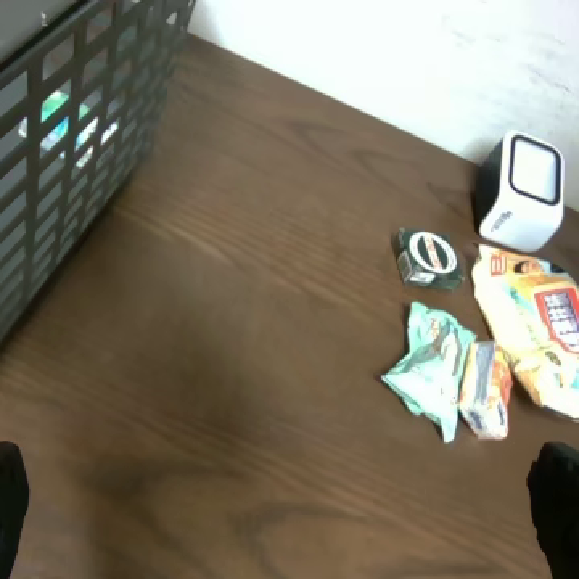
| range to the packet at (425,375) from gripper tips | 37.5 cm |
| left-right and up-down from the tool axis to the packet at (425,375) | 12.8 cm right / 18.9 cm down |
